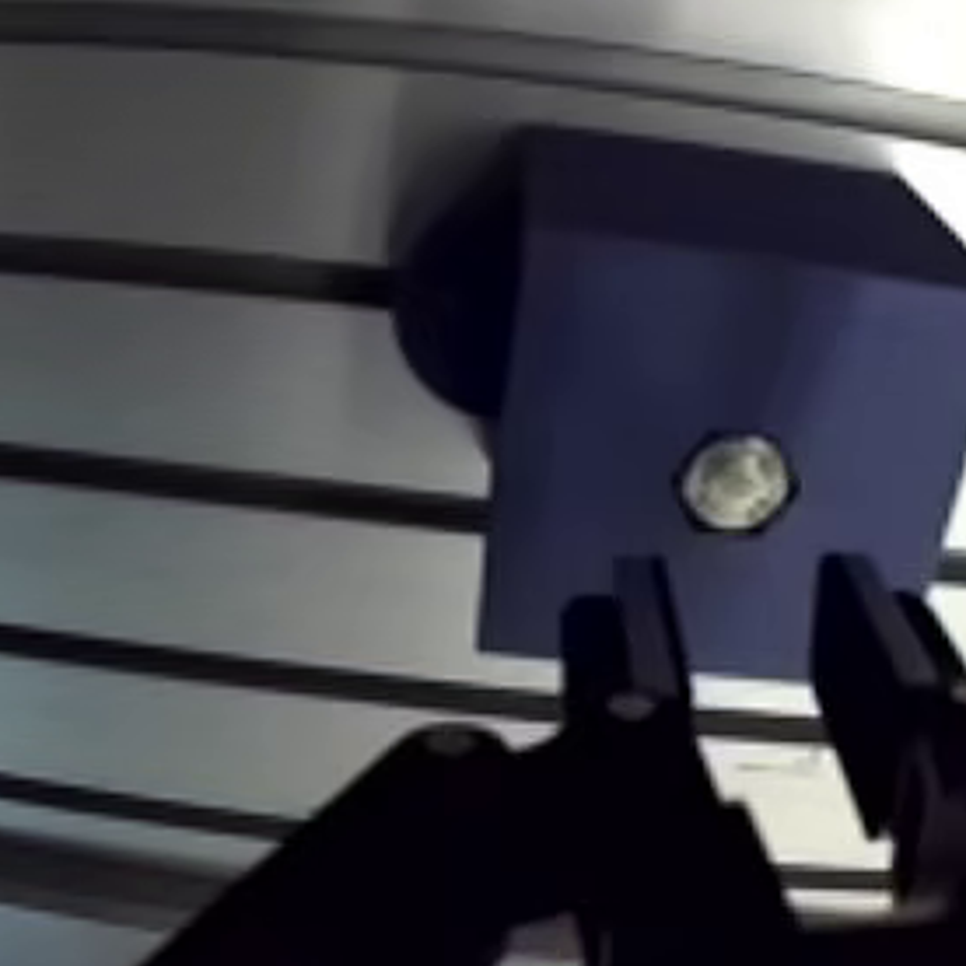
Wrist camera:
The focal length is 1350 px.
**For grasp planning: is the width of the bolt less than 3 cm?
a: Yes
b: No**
a

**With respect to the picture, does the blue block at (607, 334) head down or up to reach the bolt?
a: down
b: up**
a

